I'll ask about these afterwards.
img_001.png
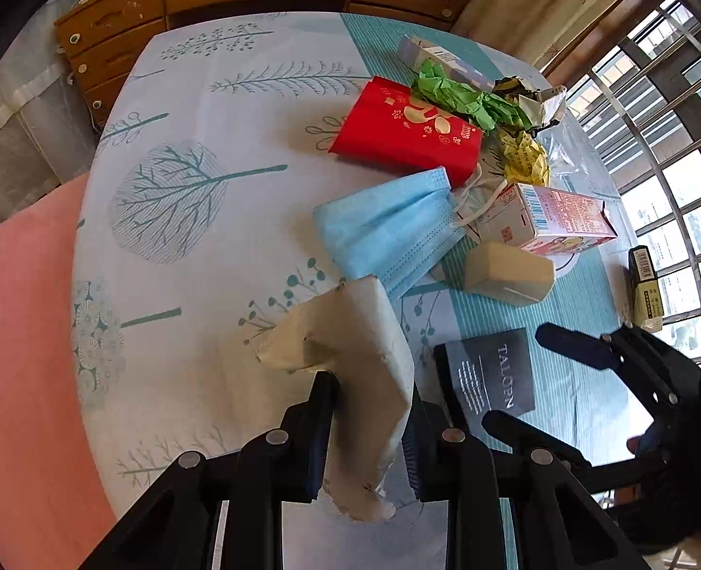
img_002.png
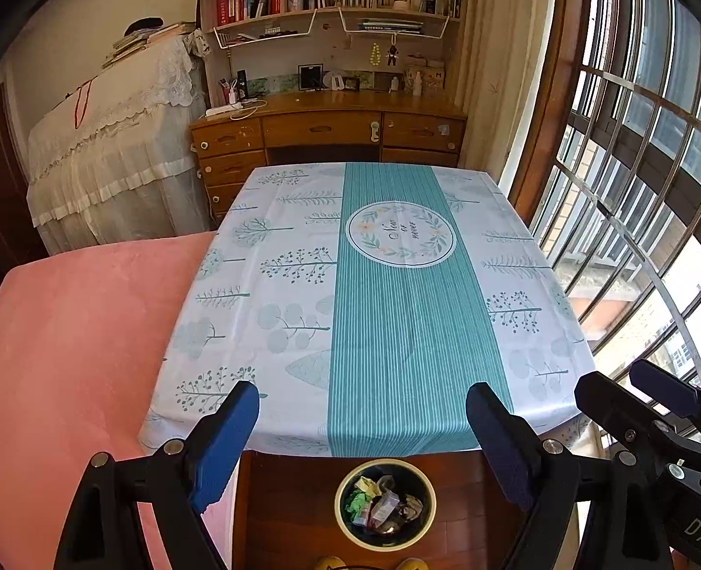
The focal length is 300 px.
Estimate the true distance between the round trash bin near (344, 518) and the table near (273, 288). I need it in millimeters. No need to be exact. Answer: 584 mm
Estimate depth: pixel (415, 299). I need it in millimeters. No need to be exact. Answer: 430 mm
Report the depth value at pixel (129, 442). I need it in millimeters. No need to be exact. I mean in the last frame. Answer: 379 mm
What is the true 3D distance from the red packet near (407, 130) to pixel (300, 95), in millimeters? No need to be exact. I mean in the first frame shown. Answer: 106 mm
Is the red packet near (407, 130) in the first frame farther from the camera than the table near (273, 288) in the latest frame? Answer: no
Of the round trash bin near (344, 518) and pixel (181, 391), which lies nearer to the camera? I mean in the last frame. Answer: pixel (181, 391)
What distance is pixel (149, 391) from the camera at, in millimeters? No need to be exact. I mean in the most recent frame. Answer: 448 mm
